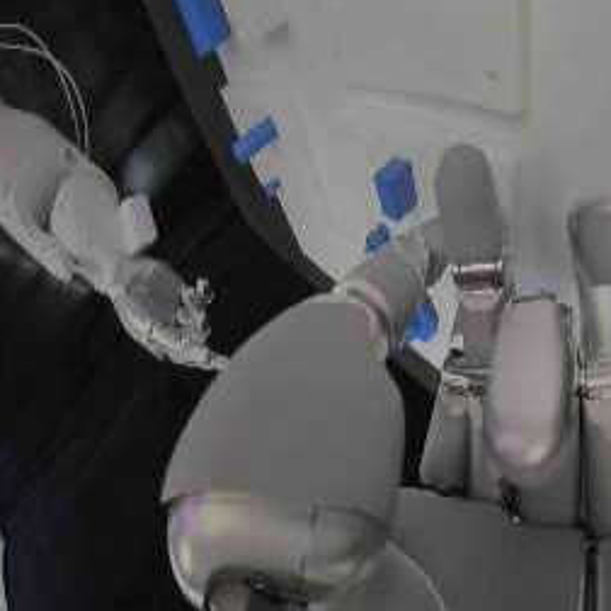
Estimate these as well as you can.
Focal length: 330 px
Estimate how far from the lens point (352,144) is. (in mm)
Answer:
~208 mm.
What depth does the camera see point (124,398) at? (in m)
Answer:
~1.358 m.
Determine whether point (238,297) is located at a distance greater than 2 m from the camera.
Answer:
No.
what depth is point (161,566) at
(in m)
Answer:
~0.867 m.
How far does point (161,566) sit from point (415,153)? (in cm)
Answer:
~109.8 cm.
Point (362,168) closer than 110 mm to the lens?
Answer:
No.
